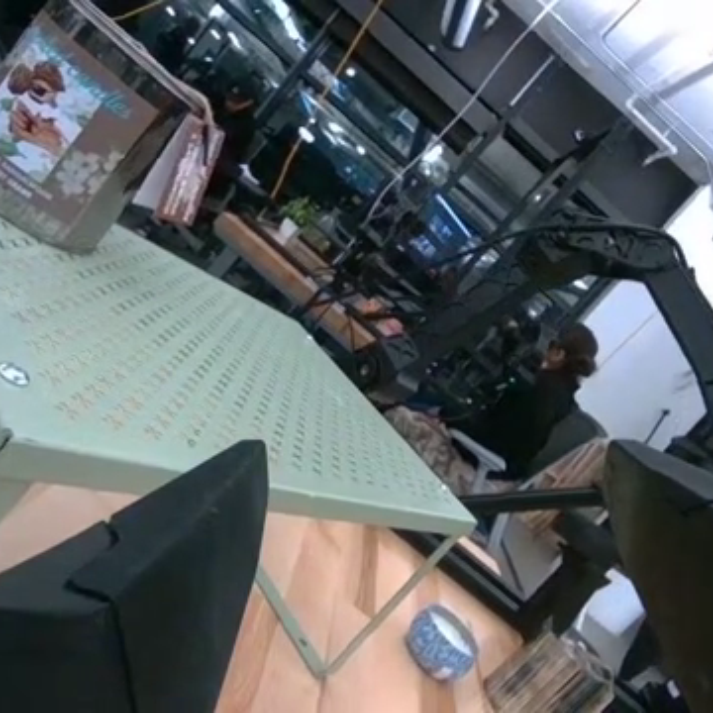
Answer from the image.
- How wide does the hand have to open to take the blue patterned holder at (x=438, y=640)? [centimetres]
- approx. 6.7 centimetres
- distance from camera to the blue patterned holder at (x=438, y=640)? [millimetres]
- approx. 580 millimetres
